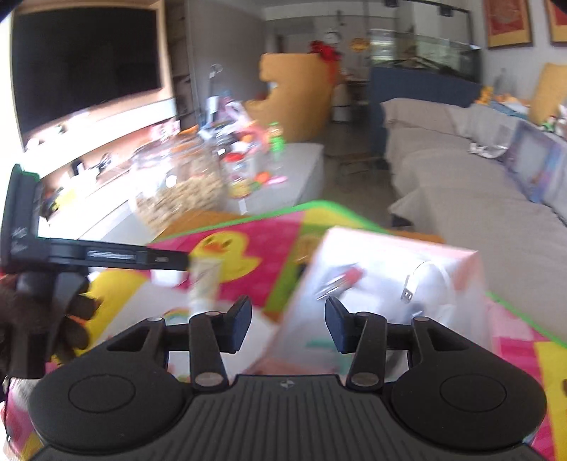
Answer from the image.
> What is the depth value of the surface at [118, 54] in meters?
Looks like 1.53 m.
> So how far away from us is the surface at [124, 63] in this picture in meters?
It's about 1.63 m away.
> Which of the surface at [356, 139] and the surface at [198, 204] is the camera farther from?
The surface at [356, 139] is further away.
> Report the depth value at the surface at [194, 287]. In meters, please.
Looks like 0.32 m.
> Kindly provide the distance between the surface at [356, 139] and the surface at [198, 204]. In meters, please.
Straight line: 2.69 m.
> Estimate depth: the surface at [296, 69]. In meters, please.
The camera is 1.59 m from the surface at [296, 69].
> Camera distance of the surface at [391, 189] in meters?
Estimated at 1.72 m.
